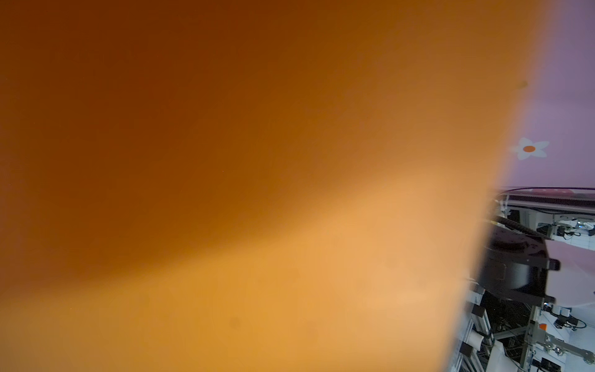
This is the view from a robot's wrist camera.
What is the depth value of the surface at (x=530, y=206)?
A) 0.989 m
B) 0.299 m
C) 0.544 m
C) 0.544 m
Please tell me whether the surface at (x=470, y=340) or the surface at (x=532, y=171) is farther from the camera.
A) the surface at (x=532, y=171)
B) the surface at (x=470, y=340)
B) the surface at (x=470, y=340)
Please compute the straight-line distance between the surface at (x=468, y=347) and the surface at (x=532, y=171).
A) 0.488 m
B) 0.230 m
A) 0.488 m
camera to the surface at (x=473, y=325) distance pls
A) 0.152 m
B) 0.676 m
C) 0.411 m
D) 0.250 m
B) 0.676 m
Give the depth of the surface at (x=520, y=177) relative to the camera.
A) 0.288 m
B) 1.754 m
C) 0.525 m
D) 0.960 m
C) 0.525 m
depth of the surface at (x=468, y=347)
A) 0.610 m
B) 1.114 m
A) 0.610 m
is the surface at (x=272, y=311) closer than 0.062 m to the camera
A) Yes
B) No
B) No
